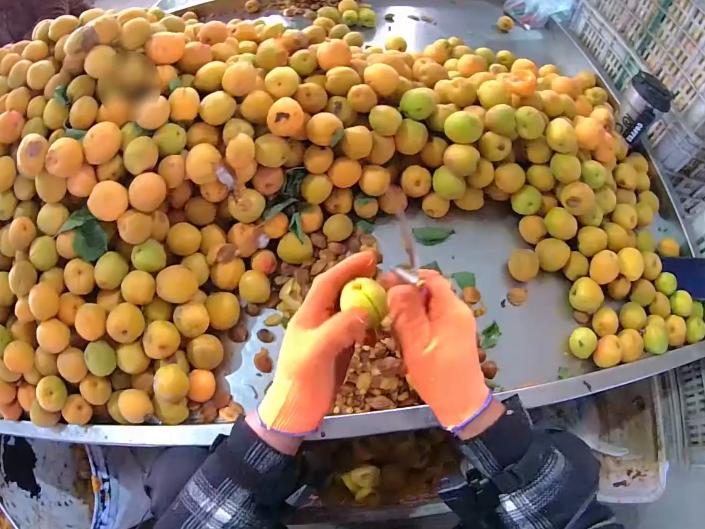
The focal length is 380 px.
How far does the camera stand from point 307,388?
29.6cm

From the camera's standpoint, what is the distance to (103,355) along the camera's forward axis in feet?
1.24

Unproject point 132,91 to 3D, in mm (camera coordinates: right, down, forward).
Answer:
(-278, -233, 391)

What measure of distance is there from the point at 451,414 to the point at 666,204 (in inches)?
27.12

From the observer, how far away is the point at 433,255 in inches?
20.93

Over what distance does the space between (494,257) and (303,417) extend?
1.210 feet

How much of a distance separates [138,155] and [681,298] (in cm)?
82.5

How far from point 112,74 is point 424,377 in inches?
20.68

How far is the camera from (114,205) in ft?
1.21

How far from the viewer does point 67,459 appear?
2.056 ft

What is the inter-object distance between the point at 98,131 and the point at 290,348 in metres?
0.34

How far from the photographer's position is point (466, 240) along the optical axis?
0.55m

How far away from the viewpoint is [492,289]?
0.51 m

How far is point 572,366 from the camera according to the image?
0.47 metres

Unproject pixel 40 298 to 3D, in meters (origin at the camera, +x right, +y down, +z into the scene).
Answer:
(-0.373, 0.027, 0.336)

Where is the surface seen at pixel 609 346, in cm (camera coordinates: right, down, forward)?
(36.4, 10.4, 43.5)

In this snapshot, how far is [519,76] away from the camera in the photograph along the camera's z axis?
0.46m

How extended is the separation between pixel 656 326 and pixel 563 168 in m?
0.28
